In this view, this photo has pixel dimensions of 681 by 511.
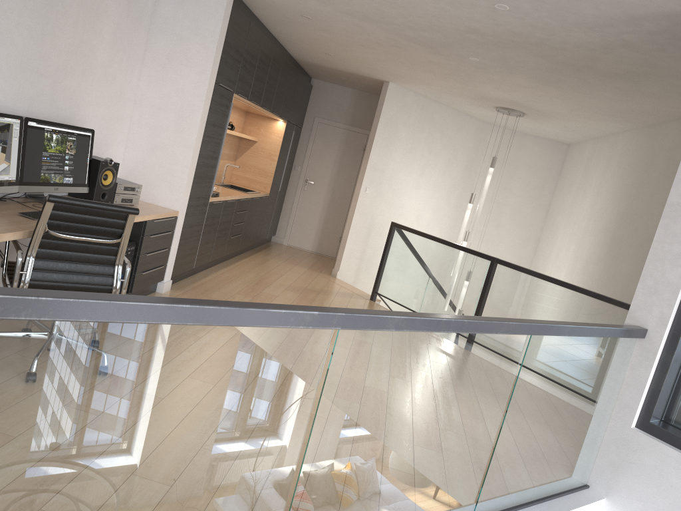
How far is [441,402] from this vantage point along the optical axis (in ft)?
6.89

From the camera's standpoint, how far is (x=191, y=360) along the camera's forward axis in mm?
1421

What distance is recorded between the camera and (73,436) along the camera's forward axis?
1293 millimetres

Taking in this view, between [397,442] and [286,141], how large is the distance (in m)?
7.04

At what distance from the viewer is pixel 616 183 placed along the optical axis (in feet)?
21.7

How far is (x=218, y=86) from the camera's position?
524cm

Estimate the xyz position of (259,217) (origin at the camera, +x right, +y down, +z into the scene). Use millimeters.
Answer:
(-1133, -532, 8202)

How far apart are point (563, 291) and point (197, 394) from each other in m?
4.61

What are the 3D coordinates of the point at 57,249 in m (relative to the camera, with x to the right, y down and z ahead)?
(-1.49, -0.03, 3.10)

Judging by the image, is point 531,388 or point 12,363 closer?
point 12,363

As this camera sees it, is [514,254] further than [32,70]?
Yes

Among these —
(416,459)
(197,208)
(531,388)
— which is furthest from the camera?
(197,208)

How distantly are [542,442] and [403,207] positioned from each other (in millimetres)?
6038

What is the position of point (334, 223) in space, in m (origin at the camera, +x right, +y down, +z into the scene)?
(-0.09, -0.53, 9.63)

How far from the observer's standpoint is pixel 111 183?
176 inches

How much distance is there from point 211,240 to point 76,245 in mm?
3154

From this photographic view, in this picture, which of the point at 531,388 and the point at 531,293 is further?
the point at 531,293

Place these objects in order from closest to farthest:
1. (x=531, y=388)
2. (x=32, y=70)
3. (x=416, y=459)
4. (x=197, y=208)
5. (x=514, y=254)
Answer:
(x=416, y=459), (x=531, y=388), (x=32, y=70), (x=197, y=208), (x=514, y=254)

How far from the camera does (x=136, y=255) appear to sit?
4.57 m

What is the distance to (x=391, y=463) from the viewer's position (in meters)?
2.02

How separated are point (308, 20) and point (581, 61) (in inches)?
96.9

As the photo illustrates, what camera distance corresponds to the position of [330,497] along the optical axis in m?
1.88

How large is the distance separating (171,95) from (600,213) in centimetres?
488
